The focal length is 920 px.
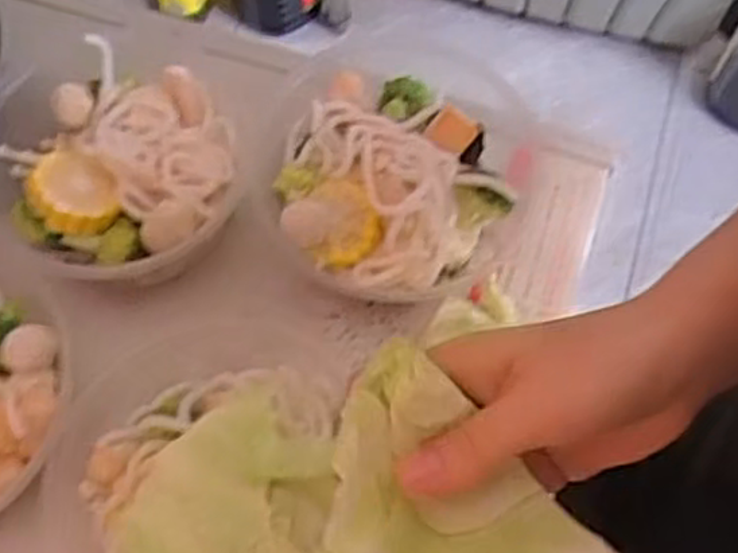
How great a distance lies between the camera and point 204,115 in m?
0.556

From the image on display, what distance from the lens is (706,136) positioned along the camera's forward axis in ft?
5.421

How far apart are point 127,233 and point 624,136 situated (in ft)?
4.257

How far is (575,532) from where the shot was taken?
1.113ft

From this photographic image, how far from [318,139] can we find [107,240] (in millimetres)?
135

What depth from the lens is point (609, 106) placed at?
65.61 inches

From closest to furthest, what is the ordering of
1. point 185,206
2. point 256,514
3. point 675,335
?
point 675,335 → point 256,514 → point 185,206

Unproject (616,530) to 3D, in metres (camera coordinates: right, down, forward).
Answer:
(0.122, 0.125, 0.451)

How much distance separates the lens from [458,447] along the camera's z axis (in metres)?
0.326

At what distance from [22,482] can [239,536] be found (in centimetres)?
12.5

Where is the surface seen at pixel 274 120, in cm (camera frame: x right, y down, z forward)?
(-5.7, -9.6, 55.8)

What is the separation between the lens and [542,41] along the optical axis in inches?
67.87

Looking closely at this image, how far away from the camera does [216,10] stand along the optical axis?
5.709 ft

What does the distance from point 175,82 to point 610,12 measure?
1.270 metres

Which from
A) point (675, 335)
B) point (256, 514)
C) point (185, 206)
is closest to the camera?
point (675, 335)

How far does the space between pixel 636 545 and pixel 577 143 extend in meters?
0.282

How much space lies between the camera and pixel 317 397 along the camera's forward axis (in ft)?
1.600

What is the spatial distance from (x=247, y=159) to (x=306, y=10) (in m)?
1.255

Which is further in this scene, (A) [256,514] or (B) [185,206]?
(B) [185,206]

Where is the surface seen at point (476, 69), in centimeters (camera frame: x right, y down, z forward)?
(20.8, -40.4, 176.7)

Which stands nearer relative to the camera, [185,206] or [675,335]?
[675,335]

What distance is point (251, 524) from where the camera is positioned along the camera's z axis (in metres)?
0.432
